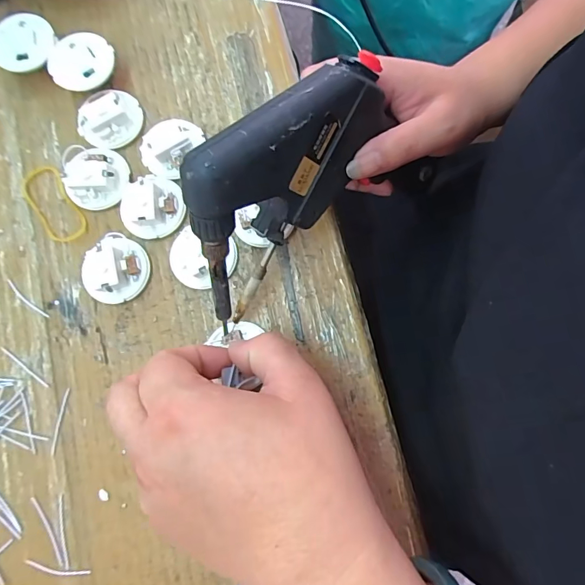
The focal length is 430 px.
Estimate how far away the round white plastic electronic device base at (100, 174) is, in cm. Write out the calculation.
Edges: (61, 178), (130, 178)
True size ≈ 4.1 cm
Size in the image = 130 - 61 = 69 px
Distance = focal length × true size / size in the image = 430 × 4.1 / 69 = 25.6 cm
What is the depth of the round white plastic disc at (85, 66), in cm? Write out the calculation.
Edges: (46, 63), (115, 63)
True size ≈ 4.3 cm
Size in the image = 115 - 46 = 69 px
Distance = focal length × true size / size in the image = 430 × 4.3 / 69 = 26.8 cm
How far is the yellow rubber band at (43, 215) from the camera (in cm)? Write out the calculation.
Edges: (32, 170), (75, 241)
True size ≈ 5.1 cm
Size in the image = √((75 - 32)² + (241 - 170)²) = 83 px
Distance = focal length × true size / size in the image = 430 × 5.1 / 83 = 26.4 cm
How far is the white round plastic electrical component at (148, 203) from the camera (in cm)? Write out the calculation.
Edges: (119, 207), (185, 207)
True size ≈ 3.9 cm
Size in the image = 185 - 119 = 66 px
Distance = focal length × true size / size in the image = 430 × 3.9 / 66 = 25.4 cm
